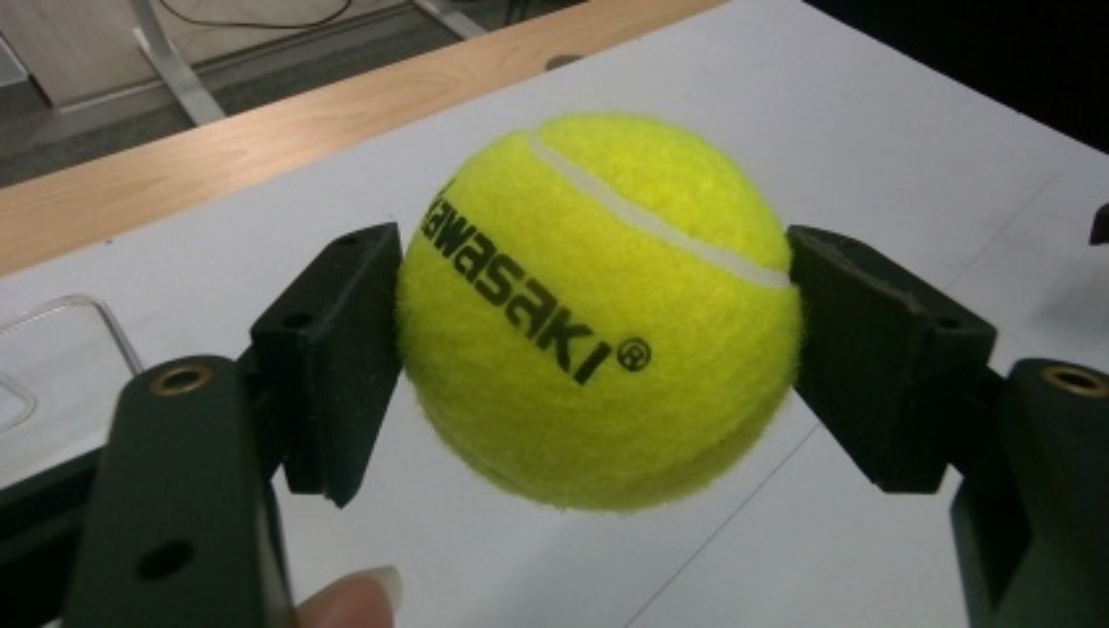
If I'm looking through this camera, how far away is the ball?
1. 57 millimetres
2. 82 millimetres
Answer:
2
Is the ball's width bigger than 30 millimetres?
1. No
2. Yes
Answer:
2
